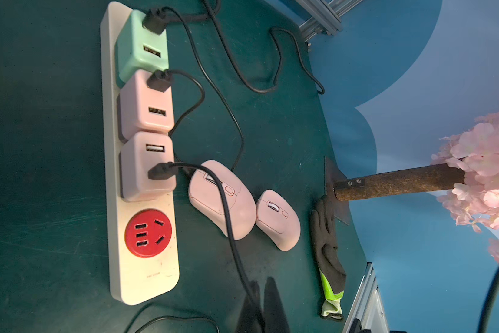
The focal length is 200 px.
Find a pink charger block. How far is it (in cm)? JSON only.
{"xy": [147, 113], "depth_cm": 14.0}
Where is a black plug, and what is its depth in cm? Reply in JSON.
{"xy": [163, 171], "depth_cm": 13.4}
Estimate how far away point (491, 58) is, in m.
0.42
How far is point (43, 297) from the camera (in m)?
0.14
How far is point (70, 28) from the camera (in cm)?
17.7
